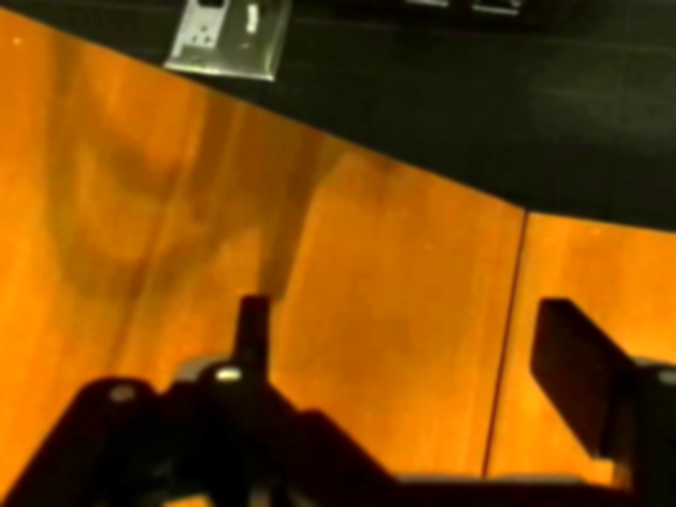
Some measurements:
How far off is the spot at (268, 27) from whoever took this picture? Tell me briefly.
Looks like 0.649 meters.
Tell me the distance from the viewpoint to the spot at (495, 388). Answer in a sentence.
It's 0.201 meters away.
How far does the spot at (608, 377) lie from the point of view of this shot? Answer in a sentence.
The camera is 0.134 meters from the spot at (608, 377).
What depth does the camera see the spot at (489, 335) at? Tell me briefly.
Around 0.203 meters.
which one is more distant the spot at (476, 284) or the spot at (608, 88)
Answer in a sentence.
It would be the spot at (608, 88).
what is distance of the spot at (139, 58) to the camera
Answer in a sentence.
I'd estimate 0.673 meters.
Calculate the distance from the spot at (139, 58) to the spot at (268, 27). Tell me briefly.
Roughly 0.143 meters in a straight line.
